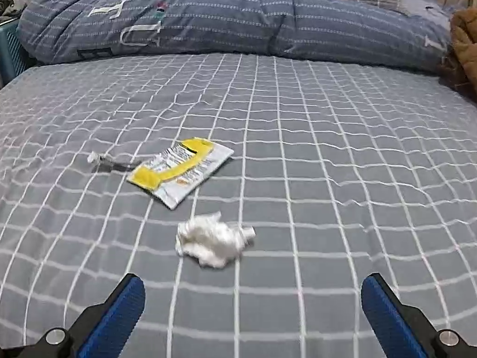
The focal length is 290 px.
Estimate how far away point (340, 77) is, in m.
0.664
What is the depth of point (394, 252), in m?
0.255
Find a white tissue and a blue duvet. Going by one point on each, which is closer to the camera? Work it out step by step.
White tissue: at (206, 239), depth ≈ 22.4 cm
Blue duvet: at (83, 15), depth ≈ 71.1 cm
Depths: 22.4 < 71.1
Answer: white tissue
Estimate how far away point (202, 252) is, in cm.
22.6
